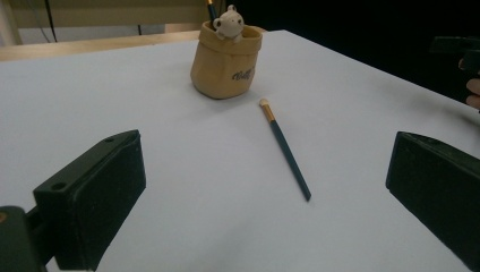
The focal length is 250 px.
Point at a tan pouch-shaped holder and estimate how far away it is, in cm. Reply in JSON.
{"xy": [222, 73], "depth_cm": 28.9}
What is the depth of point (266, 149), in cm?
25.4
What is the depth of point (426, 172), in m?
0.078
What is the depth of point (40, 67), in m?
0.290
